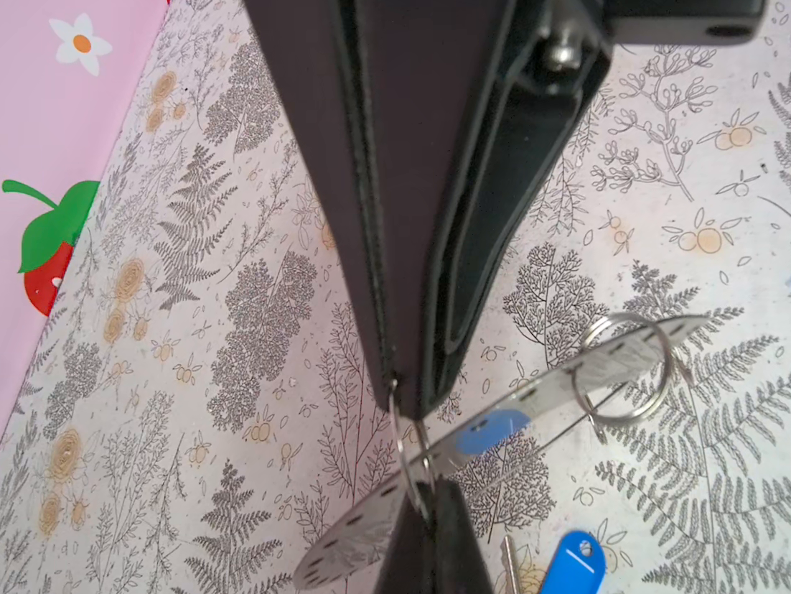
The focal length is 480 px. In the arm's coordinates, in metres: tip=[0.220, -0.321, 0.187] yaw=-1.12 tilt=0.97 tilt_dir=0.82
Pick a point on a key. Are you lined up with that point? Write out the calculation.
Key: at (568, 575)
Going straight down, the gripper lands at: (598, 476)
Gap right in the image ≈ -0.019 m
Gap up in the image ≈ -0.040 m
Image right, in the arm's axes = (cos(yaw), sin(yaw)) = (cos(-1.12), sin(-1.12)) = (0.436, -0.900)
Image up, in the arm's axes = (-sin(yaw), cos(yaw)) = (0.900, 0.436)
Move = gap right × image right + gap up × image up = -0.019 × (0.436, -0.900) + (-0.040) × (0.900, 0.436) = (-0.044, 0.000) m
Target = tip + move = (0.220, -0.321) + (-0.044, 0.000) = (0.176, -0.321) m
Length of the move = √((-0.044)² + 0.000²) = 0.044 m
Lined up (within 0.02 m)? 0.044 ≥ 0.02, so no
